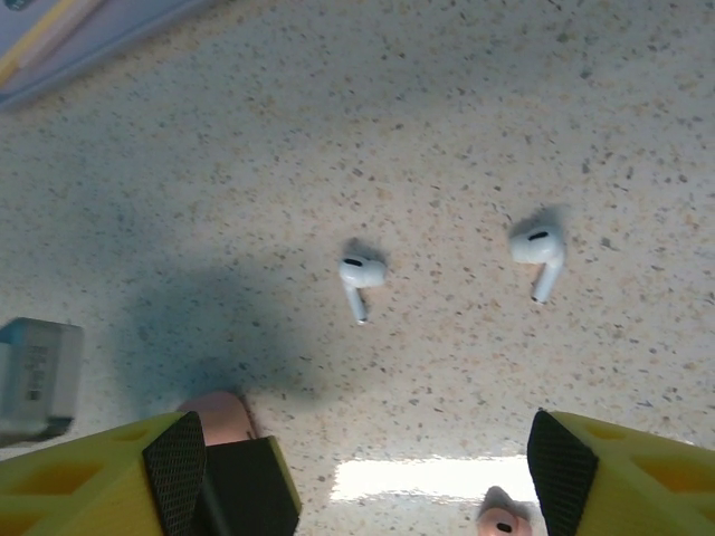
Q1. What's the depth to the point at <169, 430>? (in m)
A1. 0.080 meters.

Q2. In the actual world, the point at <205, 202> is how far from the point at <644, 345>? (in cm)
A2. 22.1 centimeters.

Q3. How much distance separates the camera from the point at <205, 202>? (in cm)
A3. 24.1 centimeters.

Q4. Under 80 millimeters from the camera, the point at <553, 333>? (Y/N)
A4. N.

